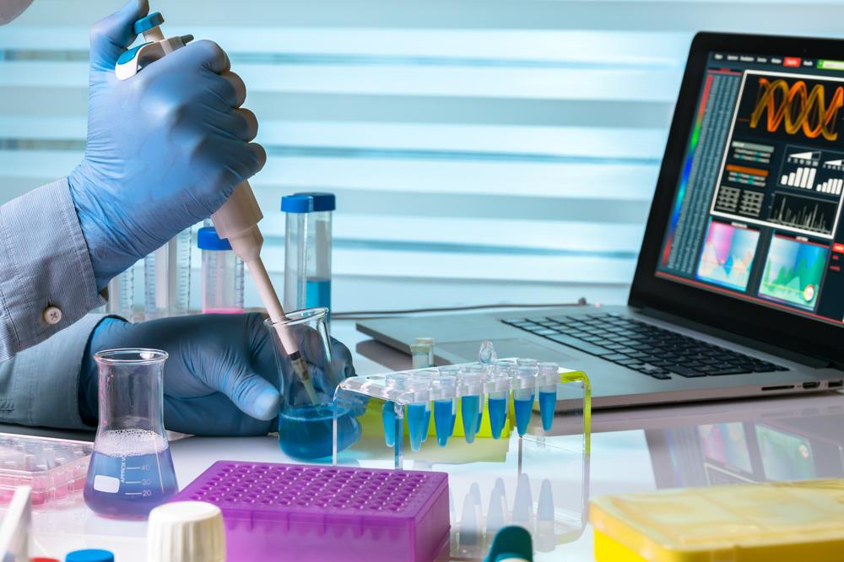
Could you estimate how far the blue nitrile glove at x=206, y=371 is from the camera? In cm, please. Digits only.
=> 93.6
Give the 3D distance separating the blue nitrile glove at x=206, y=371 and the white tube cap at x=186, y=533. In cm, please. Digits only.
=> 26.5
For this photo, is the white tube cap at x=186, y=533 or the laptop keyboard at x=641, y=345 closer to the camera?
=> white tube cap
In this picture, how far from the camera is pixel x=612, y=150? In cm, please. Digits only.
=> 143.8
